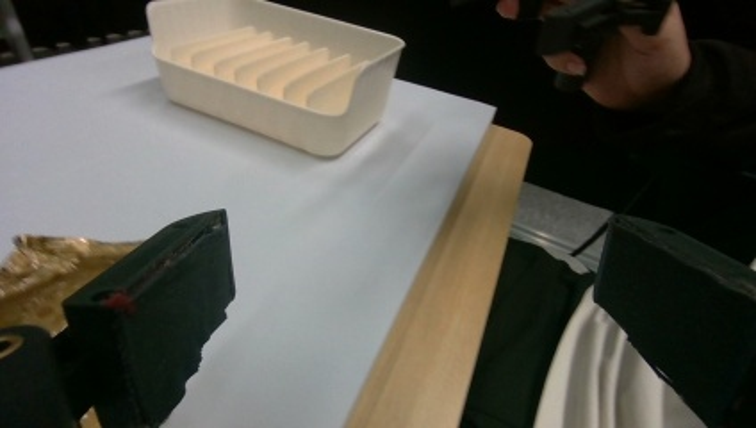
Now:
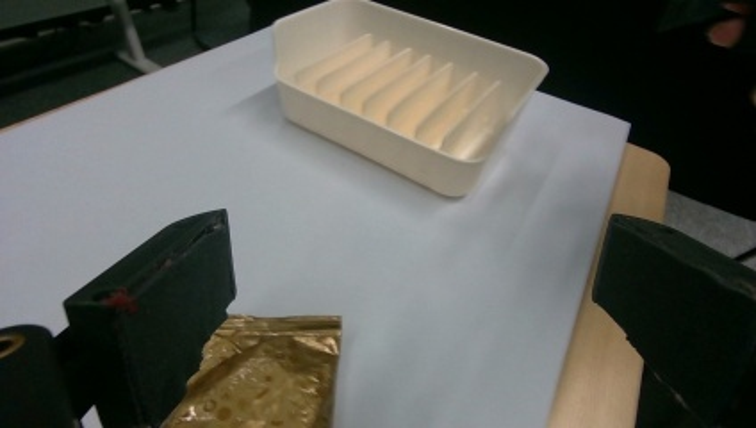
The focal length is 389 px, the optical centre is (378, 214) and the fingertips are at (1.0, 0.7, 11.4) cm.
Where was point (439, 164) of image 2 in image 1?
[307, 123]
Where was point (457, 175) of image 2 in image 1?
[325, 132]
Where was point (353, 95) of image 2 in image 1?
[227, 66]
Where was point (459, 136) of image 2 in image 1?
[326, 98]
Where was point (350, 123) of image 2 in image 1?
[225, 93]
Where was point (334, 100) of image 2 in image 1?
[208, 71]
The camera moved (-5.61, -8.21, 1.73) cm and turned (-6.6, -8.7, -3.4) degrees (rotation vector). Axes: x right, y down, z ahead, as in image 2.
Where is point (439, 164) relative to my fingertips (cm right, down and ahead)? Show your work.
Match in image 1: (307, 123)
Lens distortion: small
Without the rotation = (307, 123) rotated by (6.6, 8.7, 3.4) degrees = (372, 74)
Shift in y = 74 - 164 = -90 px
Pixels from centre = 74 - 214 = -140 px
Depth = (focal length * move down - pixels from centre * move ahead) / shift = (389 * (-8.21) - (-140) * 1.73) / (-90) = (-3193.69 - (-242.2)) / (-90) = -2951.49 / (-90) = 32.8 cm
Right of the camera = (x - centre x) * depth / focal length = (439 - 378) * 32.8 / 389 = 5.1 cm
Down from the camera = (y - centre y) * depth / focal length = (164 - 214) * 32.8 / 389 = -4.2 cm
Offset = (right, down, depth) - fingertips = (5.1, -4.2, 32.8) - (1.0, 0.7, 11.4) = (4.1, -4.9, 21.4) cm
Between the fingers? no
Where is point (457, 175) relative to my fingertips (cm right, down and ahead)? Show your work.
Match in image 1: (325, 132)
Lens distortion: small
Without the rotation = (325, 132) rotated by (6.6, 8.7, 3.4) degrees = (390, 83)
Shift in y = 83 - 175 = -92 px
Pixels from centre = 83 - 214 = -131 px
Depth = (focal length * move down - pixels from centre * move ahead) / shift = (389 * (-8.21) - (-131) * 1.73) / (-92) = (-3193.69 - (-226.63)) / (-92) = -2967.06 / (-92) = 32.3 cm
Right of the camera = (x - centre x) * depth / focal length = (457 - 378) * 32.3 / 389 = 6.6 cm
Down from the camera = (y - centre y) * depth / focal length = (175 - 214) * 32.3 / 389 = -3.2 cm
Offset = (right, down, depth) - fingertips = (6.6, -3.2, 32.3) - (1.0, 0.7, 11.4) = (5.6, -3.9, 20.9) cm
Between the fingers? no
